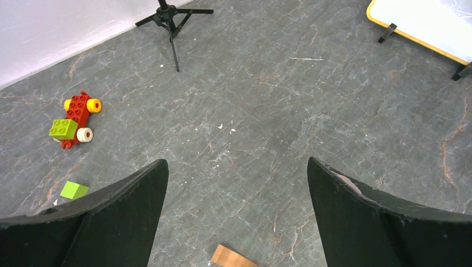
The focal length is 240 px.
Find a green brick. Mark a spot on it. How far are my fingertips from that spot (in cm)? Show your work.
Where the fingertips would meet: at (236, 164), depth ≈ 14.9 cm
Green brick: at (63, 130), depth ≈ 41.2 cm
Forward = object depth - fingertip depth = 41.2 - 14.9 = 26.3 cm
Right of the fingertips ≈ -30.3 cm
Down from the fingertips ≈ -2.5 cm
Straight-line distance = √(forward² + right² + down²) = √(26.3² + (-30.3)² + (-2.5)²) = 40.2 cm
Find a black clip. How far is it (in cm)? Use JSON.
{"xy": [392, 27], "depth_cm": 47.6}
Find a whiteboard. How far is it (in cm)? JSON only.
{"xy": [433, 21], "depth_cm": 45.2}
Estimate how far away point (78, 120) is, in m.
0.444
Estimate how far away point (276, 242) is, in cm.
36.1
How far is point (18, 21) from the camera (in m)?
0.478
